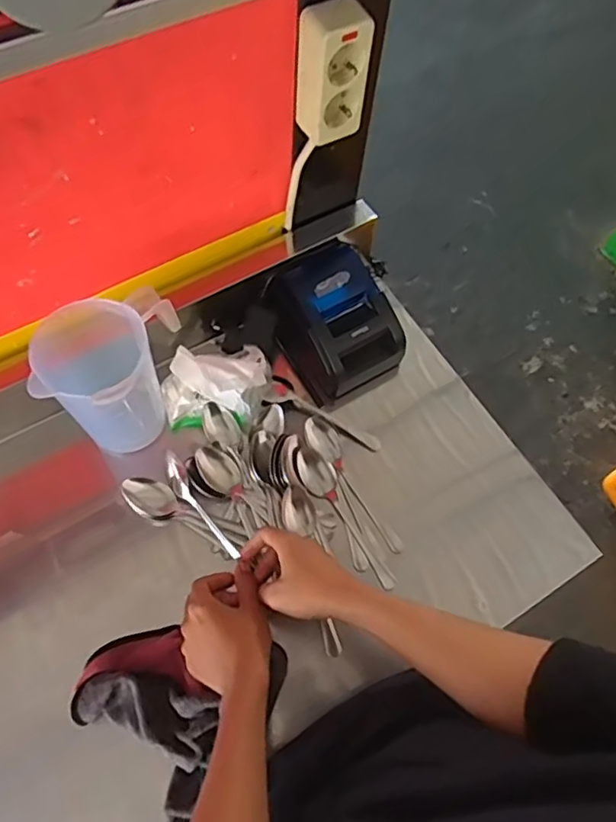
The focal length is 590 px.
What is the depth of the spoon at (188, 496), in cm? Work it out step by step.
Edge pixels: (166, 454), (237, 560)
Physical span across the line of sight: about 14.3 cm
Apparent span = sqrt((237 - 166)^2 + (560 - 454)^2) = 128 px
Depth = focal length * physical span / apparent span = 590 * 14.3 / 128 = 65.9 cm
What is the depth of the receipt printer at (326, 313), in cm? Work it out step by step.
Edge pixels: (299, 259), (369, 382)
Physical span across the line of sight: about 17.6 cm
Apparent span = sqrt((369 - 299)^2 + (382 - 259)^2) = 142 px
Depth = focal length * physical span / apparent span = 590 * 17.6 / 142 = 73.1 cm
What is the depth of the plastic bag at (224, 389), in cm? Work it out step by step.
Edge pixels: (161, 387), (269, 387)
Physical span across the line of sight: about 12.6 cm
Apparent span = 269 - 161 = 108 px
Depth = focal length * physical span / apparent span = 590 * 12.6 / 108 = 68.8 cm
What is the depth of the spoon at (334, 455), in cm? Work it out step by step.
Edge pixels: (314, 415), (393, 553)
Physical span across the line of sight: about 18.4 cm
Apparent span = sqrt((393 - 314)^2 + (553 - 415)^2) = 159 px
Depth = focal length * physical span / apparent span = 590 * 18.4 / 159 = 68.3 cm
